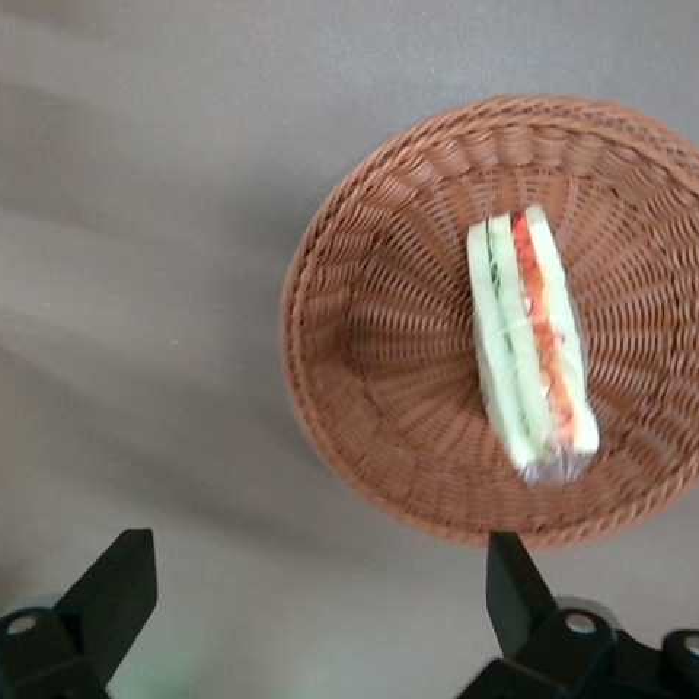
What is the depth value of the sandwich at (532, 342)? Use centimeters. Digits only. Answer: 30.3
What is the depth value of the basket at (379, 364)? Use centimeters. Digits only. Answer: 40.6
How far to the side of the end effector does the basket at (379, 364) lie? Use centimeters. Answer: 2.2 to the right
